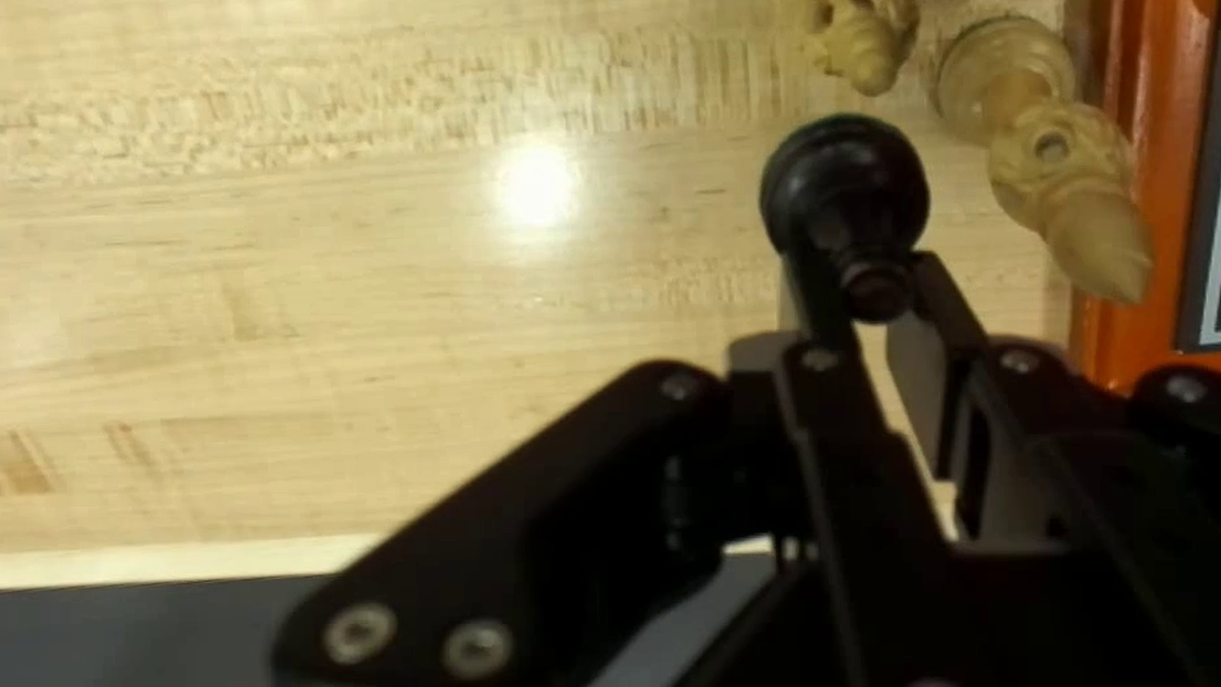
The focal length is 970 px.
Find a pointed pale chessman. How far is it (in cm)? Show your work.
Position in the image: (1004, 92)
Endpoints: (997, 202), (1115, 125)
Size in the image = √((1115 − 997)² + (202 − 125)²) = 141 px
Physical size ≈ 2.6 cm
Depth = focal length × physical size / size in the image = 970 × 2.6 / 141 = 17.9 cm
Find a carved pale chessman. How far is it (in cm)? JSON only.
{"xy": [853, 13], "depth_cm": 16.3}
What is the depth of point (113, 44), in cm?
22.8
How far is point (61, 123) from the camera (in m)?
0.24
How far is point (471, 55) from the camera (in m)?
0.22
